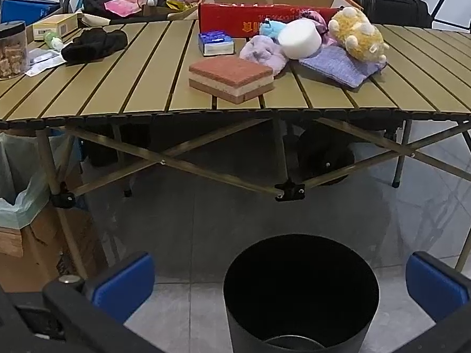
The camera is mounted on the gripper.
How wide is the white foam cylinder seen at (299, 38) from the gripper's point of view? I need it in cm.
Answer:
6.4cm.
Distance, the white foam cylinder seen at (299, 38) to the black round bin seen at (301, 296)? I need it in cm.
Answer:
43.8cm.
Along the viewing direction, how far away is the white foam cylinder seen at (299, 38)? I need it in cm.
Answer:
56.4cm.
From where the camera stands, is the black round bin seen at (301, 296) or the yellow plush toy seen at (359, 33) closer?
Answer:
The yellow plush toy.
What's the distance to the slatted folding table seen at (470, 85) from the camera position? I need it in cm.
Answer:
62.4cm.
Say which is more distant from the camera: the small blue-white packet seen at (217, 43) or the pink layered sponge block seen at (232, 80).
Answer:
The small blue-white packet.
